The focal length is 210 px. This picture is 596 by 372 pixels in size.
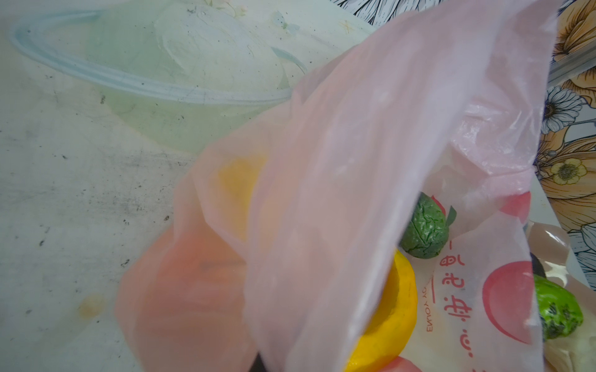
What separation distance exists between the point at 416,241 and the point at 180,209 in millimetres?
213

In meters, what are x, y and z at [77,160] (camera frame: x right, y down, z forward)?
(-0.150, -0.013, 0.147)

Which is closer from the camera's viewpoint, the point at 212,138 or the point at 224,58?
the point at 212,138

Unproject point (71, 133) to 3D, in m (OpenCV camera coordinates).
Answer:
(-0.159, -0.032, 0.151)

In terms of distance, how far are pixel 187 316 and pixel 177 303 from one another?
1.1 cm

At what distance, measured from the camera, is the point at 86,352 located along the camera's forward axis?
11.8 cm

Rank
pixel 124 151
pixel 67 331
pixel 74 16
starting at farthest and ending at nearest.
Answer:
pixel 74 16 > pixel 124 151 > pixel 67 331

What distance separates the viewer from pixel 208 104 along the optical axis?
8.12 inches

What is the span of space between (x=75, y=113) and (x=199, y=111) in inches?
3.42

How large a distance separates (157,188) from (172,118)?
6.3cm

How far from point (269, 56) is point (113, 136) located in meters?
0.193

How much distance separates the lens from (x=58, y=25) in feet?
0.570

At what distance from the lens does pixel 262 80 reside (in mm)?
248

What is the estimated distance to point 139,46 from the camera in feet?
0.650

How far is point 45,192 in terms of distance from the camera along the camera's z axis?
134mm

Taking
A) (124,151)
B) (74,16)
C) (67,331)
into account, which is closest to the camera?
(67,331)

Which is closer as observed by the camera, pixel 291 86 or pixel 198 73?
pixel 198 73

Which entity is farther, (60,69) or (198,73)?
(198,73)

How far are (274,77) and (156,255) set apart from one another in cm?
21.6

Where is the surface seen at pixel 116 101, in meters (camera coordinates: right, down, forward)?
(-0.144, -0.061, 0.171)

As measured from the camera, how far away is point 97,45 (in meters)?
0.182

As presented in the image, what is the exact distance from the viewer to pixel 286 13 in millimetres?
320

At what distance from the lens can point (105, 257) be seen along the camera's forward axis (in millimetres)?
135
